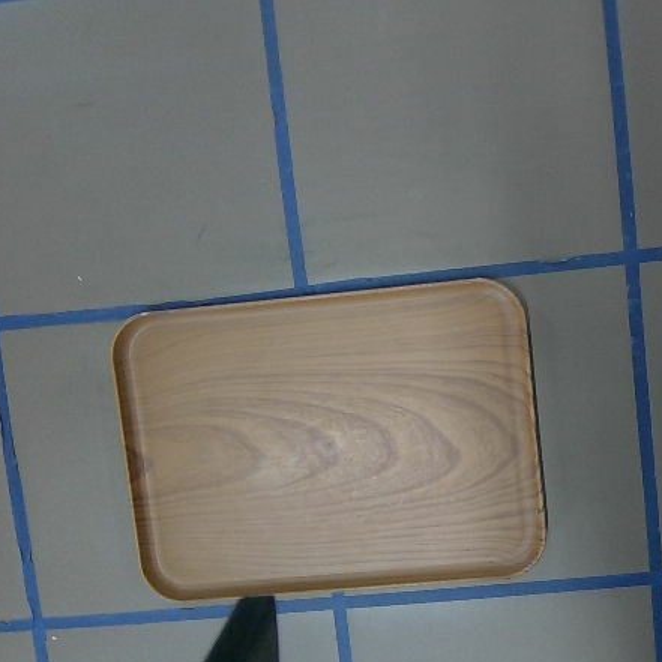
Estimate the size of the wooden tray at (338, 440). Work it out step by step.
Actual size ≈ 31.1 cm
Edge pixels: (128, 465), (534, 423)
Size in pixels = sqrt((534 - 128)^2 + (465 - 423)^2) = 408 px
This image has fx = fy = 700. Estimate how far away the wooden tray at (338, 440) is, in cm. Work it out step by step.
Distance = focal length * actual size / size in pixels = 700 * 31.1 / 408 = 53.4 cm
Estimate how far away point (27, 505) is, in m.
0.544
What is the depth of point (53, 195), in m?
0.523
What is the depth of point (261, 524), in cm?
53.5
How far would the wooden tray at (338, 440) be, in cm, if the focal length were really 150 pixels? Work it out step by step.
Distance = focal length * actual size / size in pixels = 150 * 31.1 / 408 = 11.4 cm
